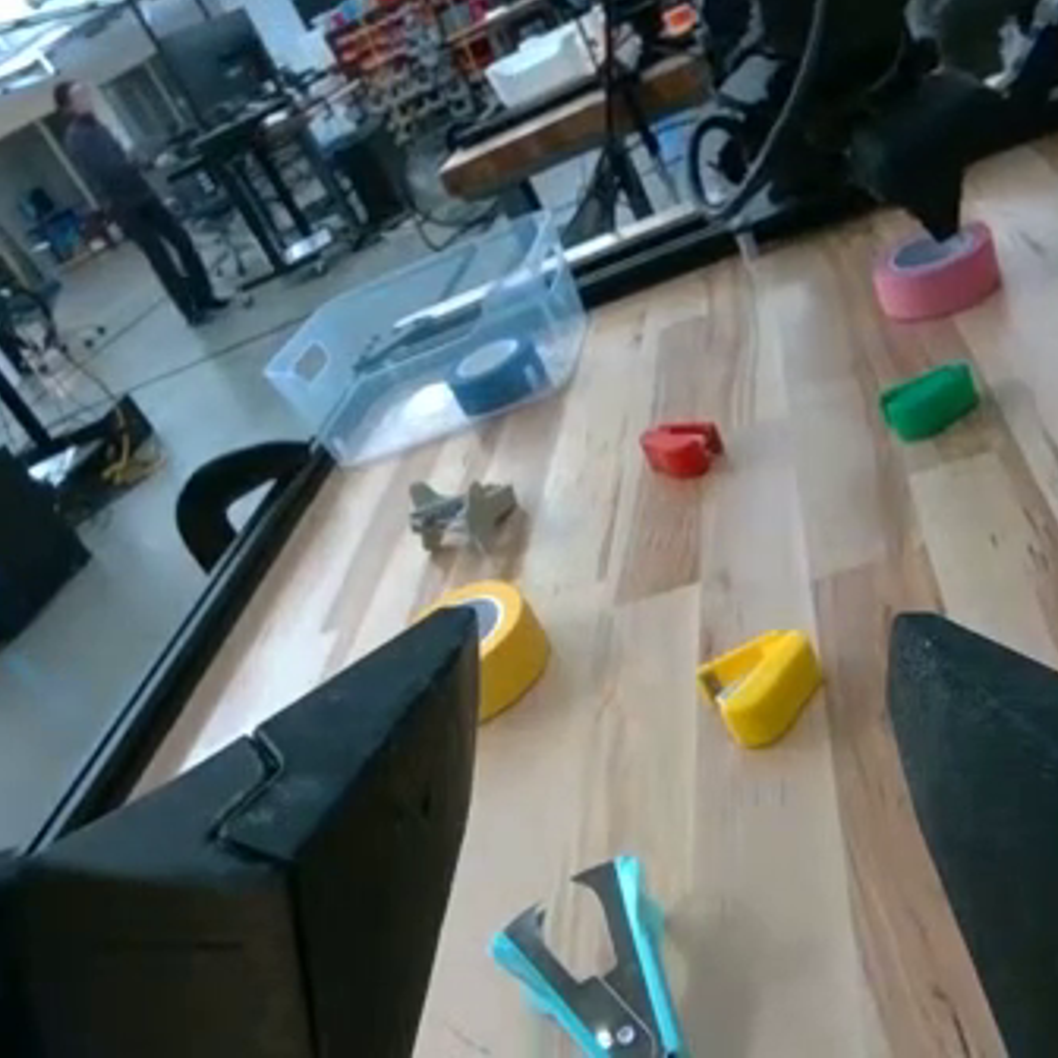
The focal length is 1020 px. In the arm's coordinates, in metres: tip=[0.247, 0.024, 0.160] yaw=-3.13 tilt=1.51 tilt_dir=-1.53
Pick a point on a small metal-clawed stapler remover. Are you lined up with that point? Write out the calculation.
Small metal-clawed stapler remover: pixel (612, 1012)
Going straight down, the gripper lands: below the picture
Error right in the picture ≈ -0.071 m
Error up in the picture ≈ 0.088 m
Picture right, in the arm's axes = (cos(yaw), sin(yaw)) = (cos(-3.13), sin(-3.13)) = (-1.000, -0.012)
Picture up, in the arm's axes = (-sin(yaw), cos(yaw)) = (0.012, -1.000)
Move = error right * picture right + error up * picture up = -0.071 * (-1.000, -0.012) + 0.088 * (0.012, -1.000) = (0.072, -0.087) m
Goal = tip + move = (0.247, 0.024) + (0.072, -0.087) = (0.319, -0.063) m
Distance to move = sqrt(0.072^2 + (-0.087)^2) = 0.113 m
Lined up (within 0.02 m)? 0.113 >= 0.02, so no
